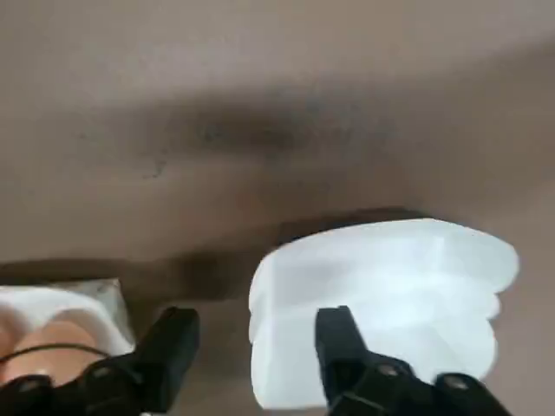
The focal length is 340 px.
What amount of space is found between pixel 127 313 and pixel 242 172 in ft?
0.367

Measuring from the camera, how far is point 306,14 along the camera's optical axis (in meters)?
0.168

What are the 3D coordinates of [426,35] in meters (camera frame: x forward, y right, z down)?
(0.179, 0.079, -0.095)

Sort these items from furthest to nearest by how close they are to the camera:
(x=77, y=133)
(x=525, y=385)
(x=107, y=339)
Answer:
1. (x=525, y=385)
2. (x=107, y=339)
3. (x=77, y=133)

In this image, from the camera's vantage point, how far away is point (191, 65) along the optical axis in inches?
6.59

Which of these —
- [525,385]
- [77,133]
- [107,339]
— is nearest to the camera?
[77,133]

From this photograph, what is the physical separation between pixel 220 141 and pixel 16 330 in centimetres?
15.7

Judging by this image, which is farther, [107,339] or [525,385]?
[525,385]

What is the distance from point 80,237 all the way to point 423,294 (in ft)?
0.689

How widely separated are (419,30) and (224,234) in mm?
155

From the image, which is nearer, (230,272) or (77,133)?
(77,133)

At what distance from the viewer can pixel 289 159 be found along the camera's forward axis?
0.190m

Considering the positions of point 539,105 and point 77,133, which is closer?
point 77,133

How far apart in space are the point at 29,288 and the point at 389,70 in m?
0.231

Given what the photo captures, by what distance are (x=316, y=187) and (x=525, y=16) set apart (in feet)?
0.485

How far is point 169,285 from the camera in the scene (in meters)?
0.203

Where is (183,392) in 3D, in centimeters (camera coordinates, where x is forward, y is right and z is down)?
(22.9, -6.7, 12.4)

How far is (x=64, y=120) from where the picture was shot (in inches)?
6.56

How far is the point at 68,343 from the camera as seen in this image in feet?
0.589

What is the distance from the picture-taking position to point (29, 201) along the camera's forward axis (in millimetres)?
176

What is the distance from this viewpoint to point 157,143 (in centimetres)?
17.7

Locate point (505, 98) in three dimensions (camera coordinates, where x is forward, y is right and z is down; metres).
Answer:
(0.197, 0.133, -0.067)

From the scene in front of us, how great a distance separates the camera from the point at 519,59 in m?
0.191
